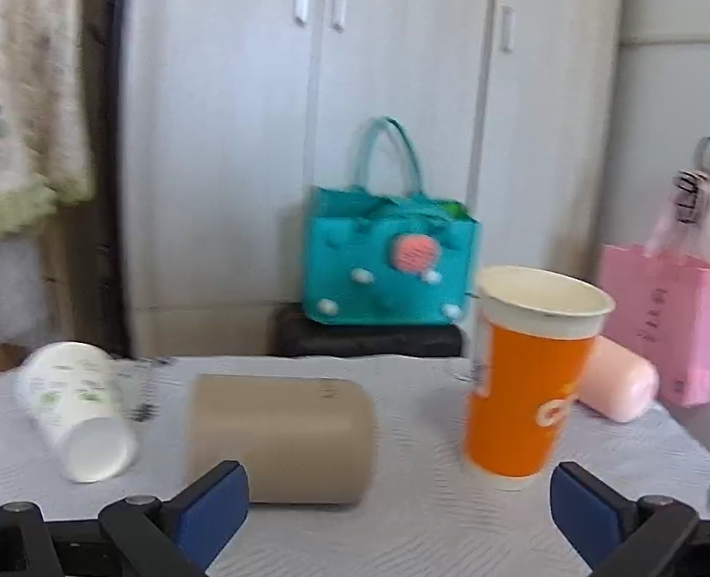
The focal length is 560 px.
Next, the distance between the surface at (346, 97) and the surface at (663, 8). Give it in mm.
756 millimeters
The surface at (10, 389) and the surface at (346, 97): which one is nearer to the camera?
the surface at (10, 389)
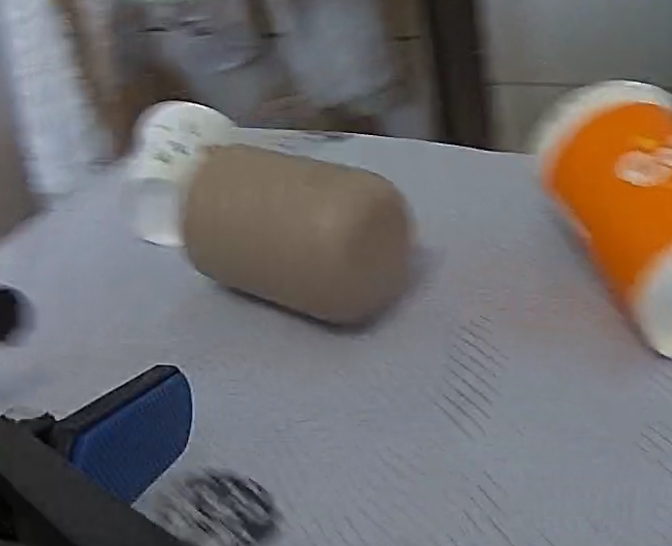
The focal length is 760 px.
Next, the distance between the surface at (214, 204) and the surface at (112, 115). Give it in mm.
830 millimeters
The surface at (214, 204) and the surface at (379, 444): which one is nearer to the camera?
the surface at (379, 444)
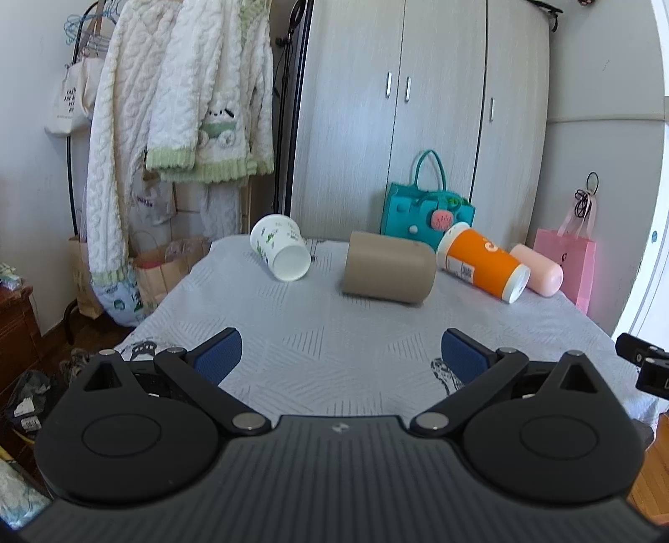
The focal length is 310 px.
Next, the distance between the surface at (432, 70) and the surface at (269, 363). Give it in mm.
1145 millimeters
The surface at (269, 363) and the surface at (232, 147): which one is nearer to the camera?
the surface at (269, 363)
